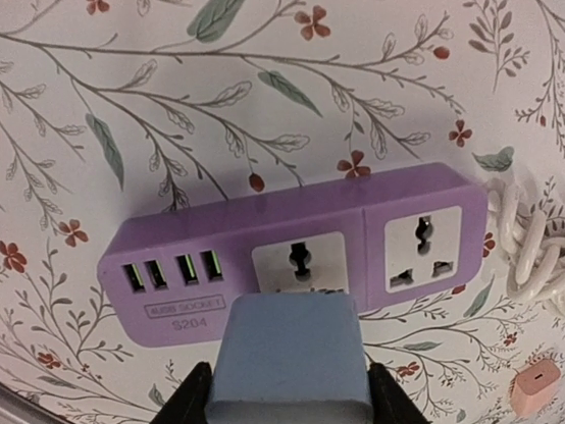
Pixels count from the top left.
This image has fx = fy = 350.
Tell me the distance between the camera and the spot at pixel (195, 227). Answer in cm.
12.6
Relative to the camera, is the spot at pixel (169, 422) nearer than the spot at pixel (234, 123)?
yes
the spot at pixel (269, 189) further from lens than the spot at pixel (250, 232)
yes
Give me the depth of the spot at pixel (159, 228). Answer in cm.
13.1
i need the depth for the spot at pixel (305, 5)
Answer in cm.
11.8
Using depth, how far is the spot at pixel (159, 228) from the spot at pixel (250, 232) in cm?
3.9
